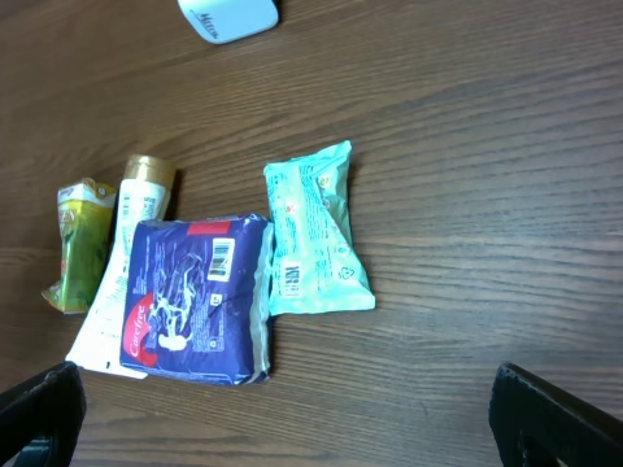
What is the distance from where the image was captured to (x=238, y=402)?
35.2 centimetres

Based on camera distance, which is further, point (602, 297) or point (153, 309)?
point (153, 309)

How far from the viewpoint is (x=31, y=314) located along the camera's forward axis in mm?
476

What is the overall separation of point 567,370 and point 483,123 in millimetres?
176

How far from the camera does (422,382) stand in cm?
30.1

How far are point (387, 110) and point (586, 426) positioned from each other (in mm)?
312

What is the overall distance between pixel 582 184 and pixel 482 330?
11.6 cm

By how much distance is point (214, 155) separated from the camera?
41.3cm

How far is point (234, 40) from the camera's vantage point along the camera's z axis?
1.418ft

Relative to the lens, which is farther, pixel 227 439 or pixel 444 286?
pixel 227 439

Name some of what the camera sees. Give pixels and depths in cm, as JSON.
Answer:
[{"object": "purple pack", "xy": [197, 299], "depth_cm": 31.4}]

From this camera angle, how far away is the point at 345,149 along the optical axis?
0.323 m

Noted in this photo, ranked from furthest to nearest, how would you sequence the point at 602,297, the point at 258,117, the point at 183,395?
the point at 258,117 → the point at 183,395 → the point at 602,297

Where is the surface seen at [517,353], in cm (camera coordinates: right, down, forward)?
(13.4, 7.8, 28.3)

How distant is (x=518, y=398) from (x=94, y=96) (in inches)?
22.22

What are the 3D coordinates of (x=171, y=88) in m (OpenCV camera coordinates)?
(-0.155, -0.160, 0.455)

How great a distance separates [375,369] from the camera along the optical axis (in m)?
0.315

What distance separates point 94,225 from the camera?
0.410 metres
